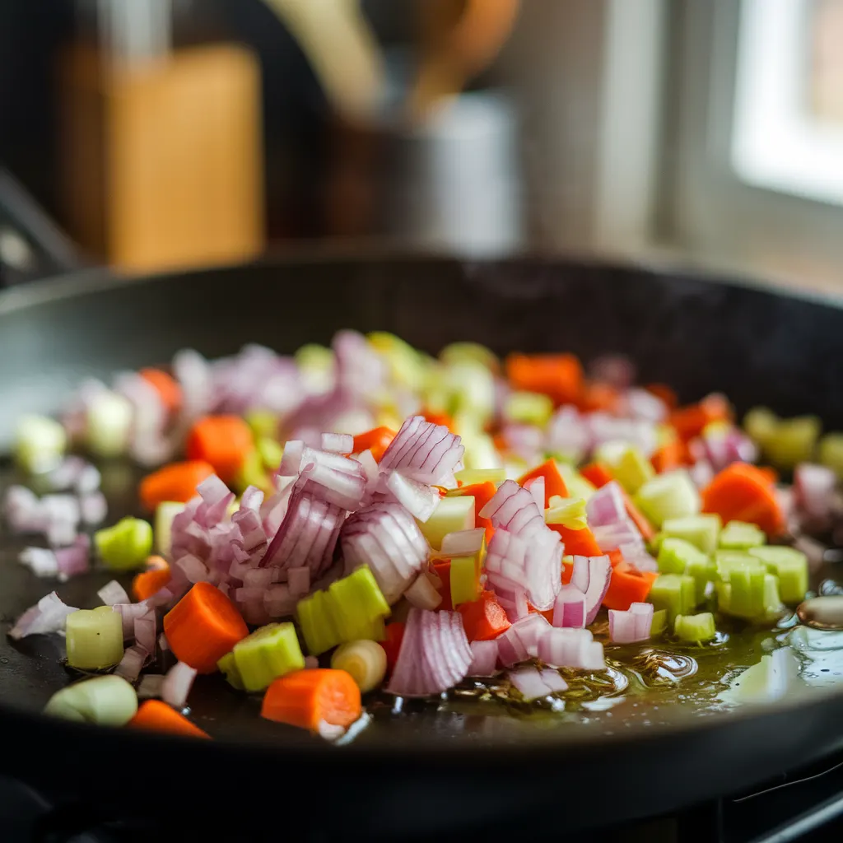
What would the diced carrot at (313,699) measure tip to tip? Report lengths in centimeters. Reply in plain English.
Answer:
My estimate is 2.1 cm.
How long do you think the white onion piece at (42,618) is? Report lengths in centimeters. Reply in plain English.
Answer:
around 1.7 cm
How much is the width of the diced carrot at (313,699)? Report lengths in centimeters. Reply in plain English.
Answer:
The diced carrot at (313,699): about 1.4 cm.
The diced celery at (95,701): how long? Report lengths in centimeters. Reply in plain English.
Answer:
2.0 cm end to end.
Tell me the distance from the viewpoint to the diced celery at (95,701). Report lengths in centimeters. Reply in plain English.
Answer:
I'd say 35.2 cm.
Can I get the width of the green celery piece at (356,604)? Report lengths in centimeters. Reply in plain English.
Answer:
The green celery piece at (356,604): about 1.7 cm.
